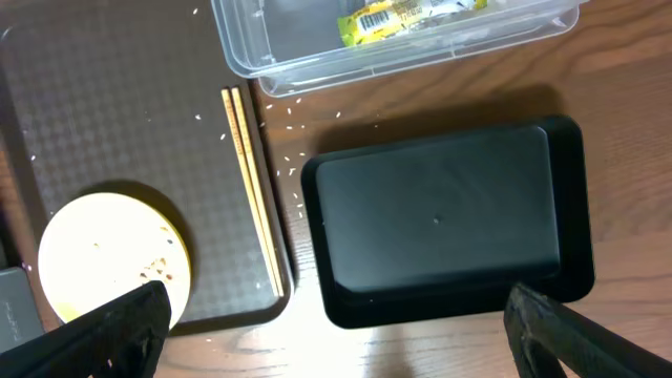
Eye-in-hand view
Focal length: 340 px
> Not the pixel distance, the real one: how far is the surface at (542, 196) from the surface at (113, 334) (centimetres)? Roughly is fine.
39 centimetres
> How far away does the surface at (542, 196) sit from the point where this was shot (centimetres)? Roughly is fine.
36 centimetres
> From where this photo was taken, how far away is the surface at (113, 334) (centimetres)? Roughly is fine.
7 centimetres
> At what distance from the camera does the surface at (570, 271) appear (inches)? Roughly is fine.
14 inches
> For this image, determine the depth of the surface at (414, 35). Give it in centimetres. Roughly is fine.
26 centimetres
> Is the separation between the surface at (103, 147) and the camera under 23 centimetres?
No
